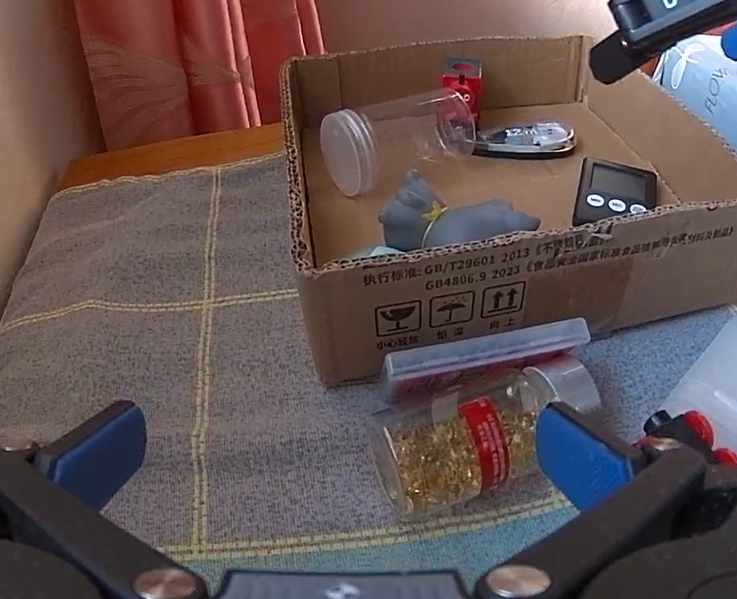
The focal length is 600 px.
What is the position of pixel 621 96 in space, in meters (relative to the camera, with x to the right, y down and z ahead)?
(0.191, -0.149, 0.403)

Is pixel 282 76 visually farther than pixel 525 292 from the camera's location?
Yes

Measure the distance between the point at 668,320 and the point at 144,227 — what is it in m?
0.327

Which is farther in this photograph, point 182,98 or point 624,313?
point 182,98

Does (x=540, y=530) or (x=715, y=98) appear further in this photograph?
(x=715, y=98)

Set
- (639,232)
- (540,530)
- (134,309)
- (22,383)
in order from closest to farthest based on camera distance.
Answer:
(540,530) → (639,232) → (22,383) → (134,309)

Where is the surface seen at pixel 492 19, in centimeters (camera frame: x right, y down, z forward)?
(25.2, -55.1, 108.3)

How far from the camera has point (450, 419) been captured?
0.723 ft

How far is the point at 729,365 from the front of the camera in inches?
8.97

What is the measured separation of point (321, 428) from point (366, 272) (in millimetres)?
77

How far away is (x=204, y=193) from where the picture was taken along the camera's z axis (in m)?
0.405

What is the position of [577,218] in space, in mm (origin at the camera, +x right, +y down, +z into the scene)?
(122, -46, 333)

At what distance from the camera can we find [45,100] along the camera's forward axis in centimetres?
43.8

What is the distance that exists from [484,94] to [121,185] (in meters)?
0.292

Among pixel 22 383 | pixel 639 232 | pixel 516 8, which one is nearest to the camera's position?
pixel 639 232

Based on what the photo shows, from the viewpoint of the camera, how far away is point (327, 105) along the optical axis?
0.436 m

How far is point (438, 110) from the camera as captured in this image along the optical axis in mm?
378

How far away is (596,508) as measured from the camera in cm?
7.7

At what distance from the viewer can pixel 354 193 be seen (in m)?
0.365

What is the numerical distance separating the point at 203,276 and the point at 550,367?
209 mm

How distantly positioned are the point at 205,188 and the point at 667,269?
11.98 inches

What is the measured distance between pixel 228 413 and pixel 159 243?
0.464ft

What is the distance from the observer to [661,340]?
29.4 cm
